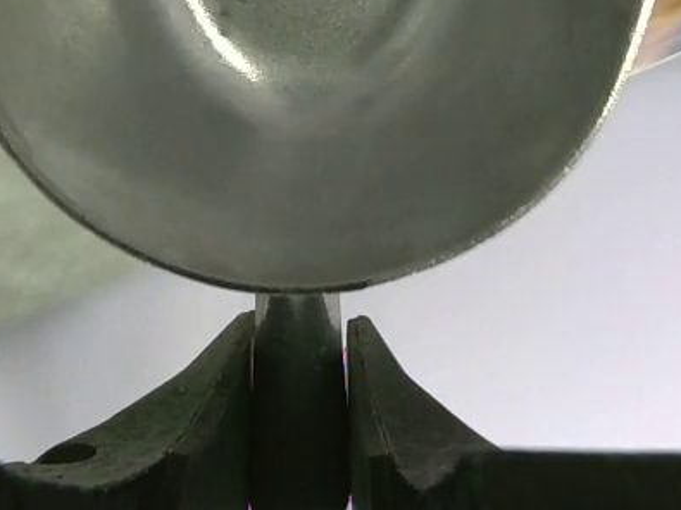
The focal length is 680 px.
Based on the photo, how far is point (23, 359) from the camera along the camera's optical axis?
529mm

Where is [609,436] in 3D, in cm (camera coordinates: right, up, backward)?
(19.7, -13.3, -49.9)

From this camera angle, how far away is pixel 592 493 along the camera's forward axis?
3.3 centimetres

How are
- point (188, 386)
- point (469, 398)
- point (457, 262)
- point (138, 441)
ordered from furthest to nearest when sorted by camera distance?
point (457, 262) > point (469, 398) > point (188, 386) > point (138, 441)

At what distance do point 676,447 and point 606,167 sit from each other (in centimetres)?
23.5

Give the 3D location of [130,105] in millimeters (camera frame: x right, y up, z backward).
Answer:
(-31, 22, -98)

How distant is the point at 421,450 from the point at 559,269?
19.82 inches

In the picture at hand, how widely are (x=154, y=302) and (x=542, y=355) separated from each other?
308 mm

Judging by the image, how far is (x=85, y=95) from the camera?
0.09 meters

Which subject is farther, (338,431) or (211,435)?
(338,431)

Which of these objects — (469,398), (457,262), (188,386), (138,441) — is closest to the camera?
(138,441)

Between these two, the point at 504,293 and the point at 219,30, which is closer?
the point at 219,30

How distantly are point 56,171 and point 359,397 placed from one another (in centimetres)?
5.3

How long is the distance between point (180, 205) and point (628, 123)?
0.59 meters

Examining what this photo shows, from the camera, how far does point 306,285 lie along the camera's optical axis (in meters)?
0.10

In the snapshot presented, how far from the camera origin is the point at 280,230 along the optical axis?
0.335 ft

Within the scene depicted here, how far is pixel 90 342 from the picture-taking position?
1.747ft

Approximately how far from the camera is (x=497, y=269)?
0.55 meters

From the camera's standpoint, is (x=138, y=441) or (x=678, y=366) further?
(x=678, y=366)

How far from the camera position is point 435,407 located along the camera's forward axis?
0.306ft

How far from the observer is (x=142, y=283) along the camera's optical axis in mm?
548

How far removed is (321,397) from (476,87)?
57mm

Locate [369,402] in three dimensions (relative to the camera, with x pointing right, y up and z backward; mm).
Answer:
(4, -21, -95)
